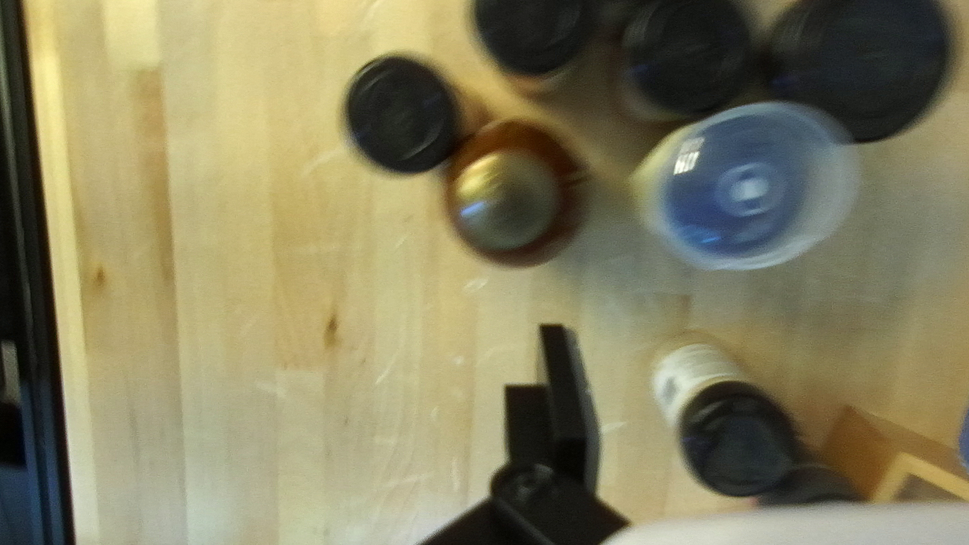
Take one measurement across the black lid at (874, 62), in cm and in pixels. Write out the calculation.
Actual size ≈ 5.4 cm
Edges: (771, 62), (947, 62)
Size in pixels = 947 - 771 = 176 px
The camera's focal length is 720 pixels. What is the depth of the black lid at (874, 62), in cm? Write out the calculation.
Depth = focal length × actual size / size in pixels = 720 × 5.4 / 176 = 22.1 cm
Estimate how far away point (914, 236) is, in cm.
36.3
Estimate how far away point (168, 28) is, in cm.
37.0
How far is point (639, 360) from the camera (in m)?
0.390
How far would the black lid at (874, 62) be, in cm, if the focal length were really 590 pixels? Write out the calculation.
Depth = focal length × actual size / size in pixels = 590 × 5.4 / 176 = 18.1 cm
